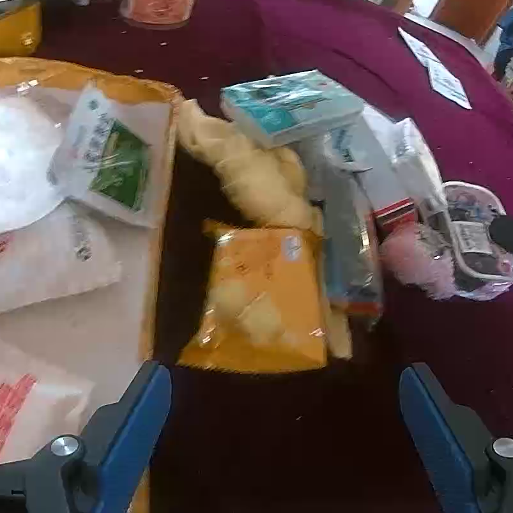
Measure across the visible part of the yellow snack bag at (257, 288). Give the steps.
Actual span ≈ 7.1 cm
Edge pixels: (251, 372), (263, 228)
Span in the image = √((263 - 251)² + (372 - 228)²) = 144 px
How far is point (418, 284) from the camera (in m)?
0.245
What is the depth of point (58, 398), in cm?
13.0
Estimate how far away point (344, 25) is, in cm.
52.3
